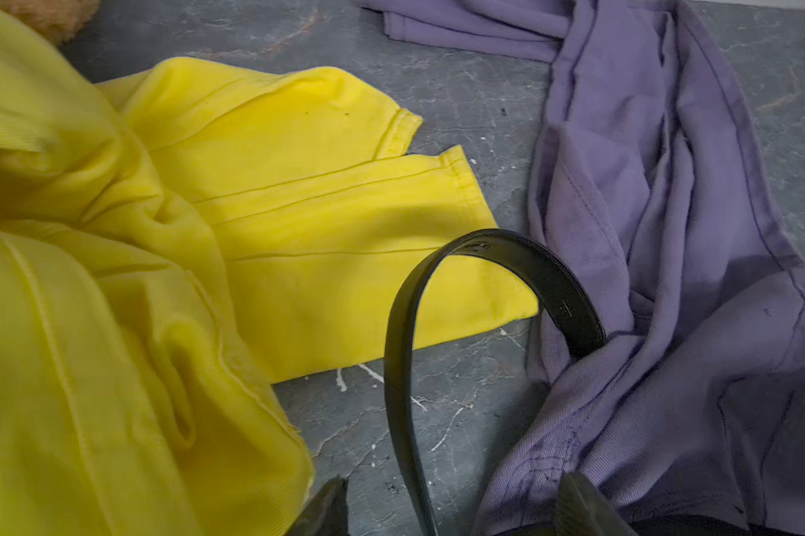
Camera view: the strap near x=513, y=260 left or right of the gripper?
Right.
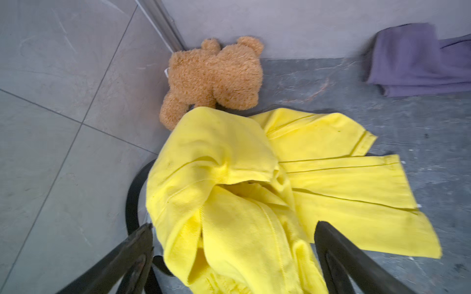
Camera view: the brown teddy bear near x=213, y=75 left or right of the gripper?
Left.
